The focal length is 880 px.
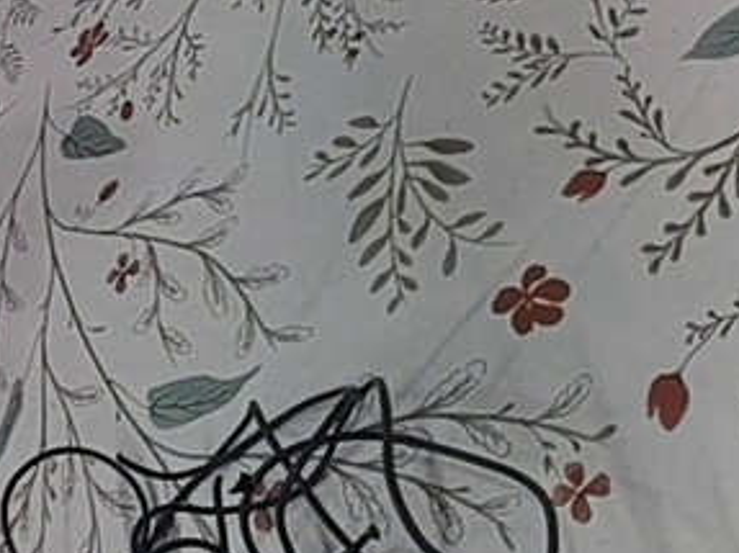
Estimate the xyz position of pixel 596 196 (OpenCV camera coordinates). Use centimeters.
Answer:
(5.3, -1.9, 20.0)

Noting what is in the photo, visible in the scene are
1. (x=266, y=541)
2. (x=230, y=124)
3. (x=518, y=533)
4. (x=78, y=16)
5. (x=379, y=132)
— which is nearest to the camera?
(x=518, y=533)

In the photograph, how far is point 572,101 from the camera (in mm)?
214

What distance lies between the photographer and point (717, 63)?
201 mm

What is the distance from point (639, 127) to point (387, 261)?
0.070 m

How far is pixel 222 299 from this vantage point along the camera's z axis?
0.768 feet

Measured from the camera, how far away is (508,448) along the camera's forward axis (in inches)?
7.25

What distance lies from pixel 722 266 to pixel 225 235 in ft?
0.436

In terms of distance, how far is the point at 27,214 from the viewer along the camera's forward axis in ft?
0.940

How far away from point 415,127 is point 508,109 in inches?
1.01

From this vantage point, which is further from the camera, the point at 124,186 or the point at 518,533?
the point at 124,186

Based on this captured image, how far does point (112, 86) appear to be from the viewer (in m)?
0.296

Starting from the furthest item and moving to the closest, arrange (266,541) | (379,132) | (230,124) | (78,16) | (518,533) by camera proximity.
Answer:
(78,16) → (230,124) → (379,132) → (266,541) → (518,533)

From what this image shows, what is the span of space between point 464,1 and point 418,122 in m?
0.043

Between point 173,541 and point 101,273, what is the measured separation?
8.8 cm

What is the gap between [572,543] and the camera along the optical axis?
17.0cm

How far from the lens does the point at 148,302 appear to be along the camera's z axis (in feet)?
0.804

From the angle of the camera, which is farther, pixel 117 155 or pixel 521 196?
pixel 117 155

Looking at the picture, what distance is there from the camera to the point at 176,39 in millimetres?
291

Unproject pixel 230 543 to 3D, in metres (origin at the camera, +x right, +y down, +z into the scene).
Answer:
(-0.034, 0.064, 0.203)

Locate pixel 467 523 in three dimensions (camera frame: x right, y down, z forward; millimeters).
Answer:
(20, 53, 181)
